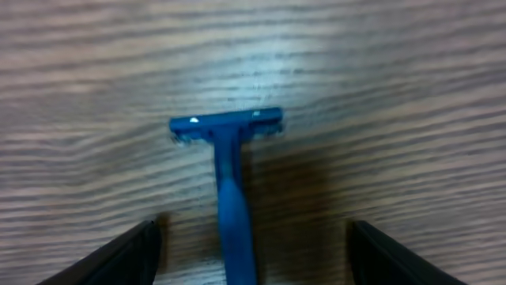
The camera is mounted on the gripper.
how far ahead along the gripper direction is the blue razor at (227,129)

18 mm from the fingertips.

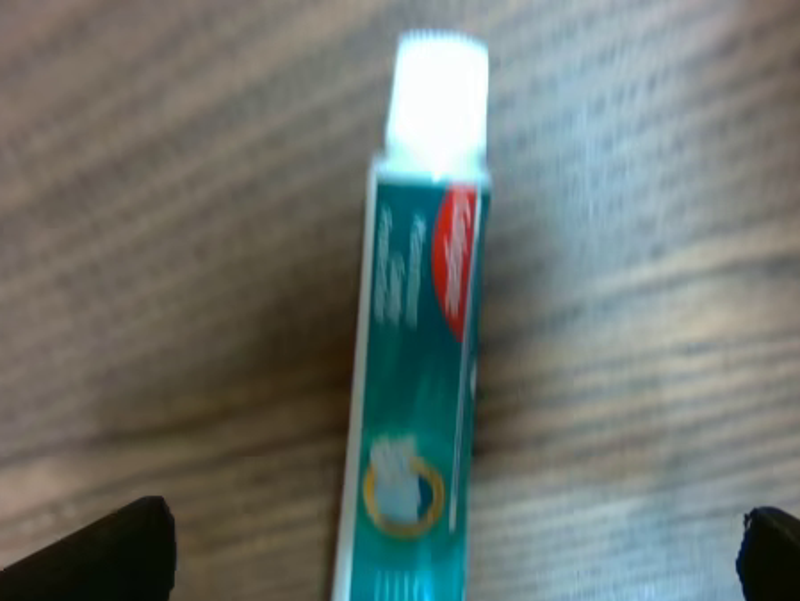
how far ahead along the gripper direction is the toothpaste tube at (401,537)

5 mm from the fingertips.

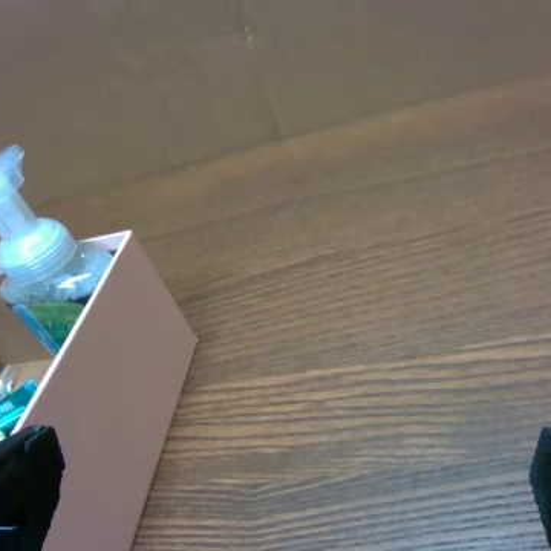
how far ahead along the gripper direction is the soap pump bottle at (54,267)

189 mm from the fingertips.

